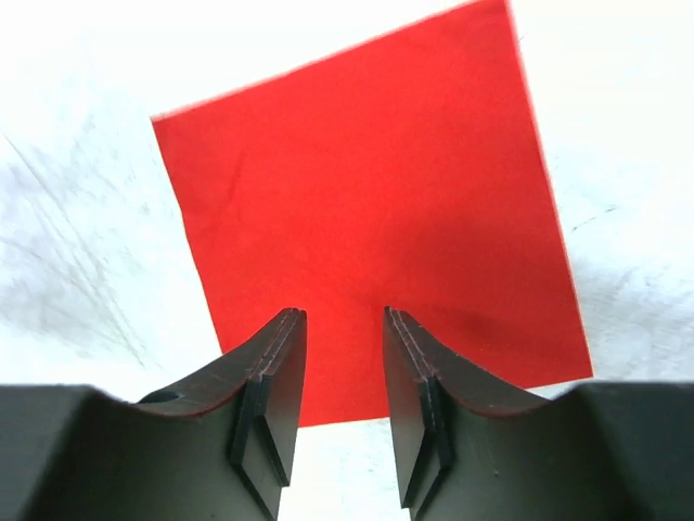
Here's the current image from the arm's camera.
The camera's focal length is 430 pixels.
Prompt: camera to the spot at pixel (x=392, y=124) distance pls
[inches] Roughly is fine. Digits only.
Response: 9

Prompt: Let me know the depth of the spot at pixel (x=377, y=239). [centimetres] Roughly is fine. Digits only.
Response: 24

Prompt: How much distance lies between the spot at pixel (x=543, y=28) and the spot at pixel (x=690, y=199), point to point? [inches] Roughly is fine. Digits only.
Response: 4

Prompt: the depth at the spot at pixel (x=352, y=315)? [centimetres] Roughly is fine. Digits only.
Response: 24

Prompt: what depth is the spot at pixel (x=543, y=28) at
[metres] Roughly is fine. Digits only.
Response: 0.21

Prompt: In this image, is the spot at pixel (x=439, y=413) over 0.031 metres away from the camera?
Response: Yep

